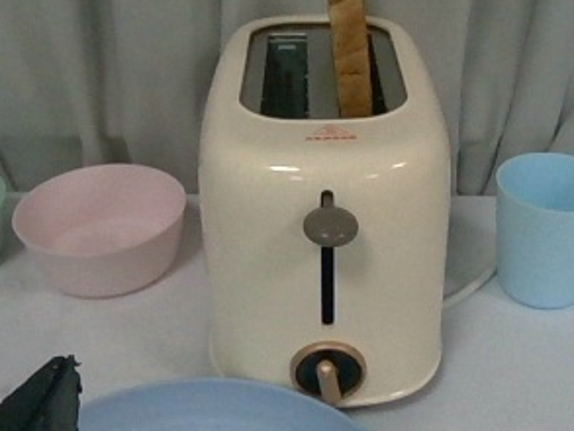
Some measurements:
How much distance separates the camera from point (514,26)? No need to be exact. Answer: Roughly 53 cm from the viewpoint.
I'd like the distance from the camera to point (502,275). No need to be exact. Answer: The depth is 52 cm.
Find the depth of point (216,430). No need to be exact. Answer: Close to 42 cm.
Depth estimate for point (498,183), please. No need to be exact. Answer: Close to 49 cm.
